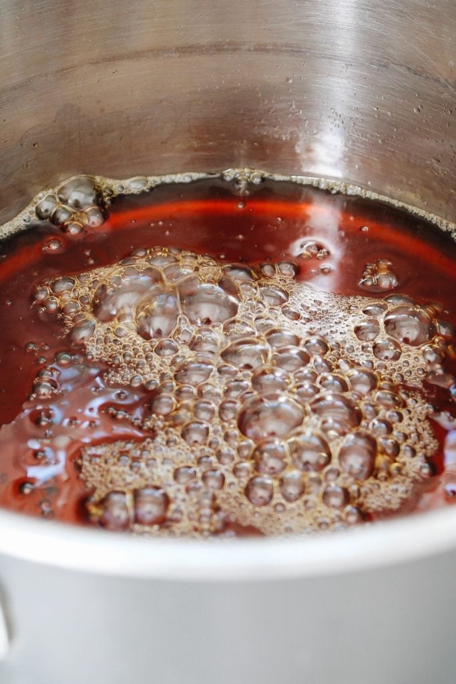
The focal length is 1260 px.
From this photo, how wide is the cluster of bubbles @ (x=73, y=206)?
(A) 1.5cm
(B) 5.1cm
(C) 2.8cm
C
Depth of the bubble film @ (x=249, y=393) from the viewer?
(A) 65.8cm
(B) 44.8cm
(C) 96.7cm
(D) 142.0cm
B
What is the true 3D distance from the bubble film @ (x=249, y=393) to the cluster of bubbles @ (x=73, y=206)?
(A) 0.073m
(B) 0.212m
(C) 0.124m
C
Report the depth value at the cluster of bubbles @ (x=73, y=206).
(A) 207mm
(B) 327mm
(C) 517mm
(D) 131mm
C
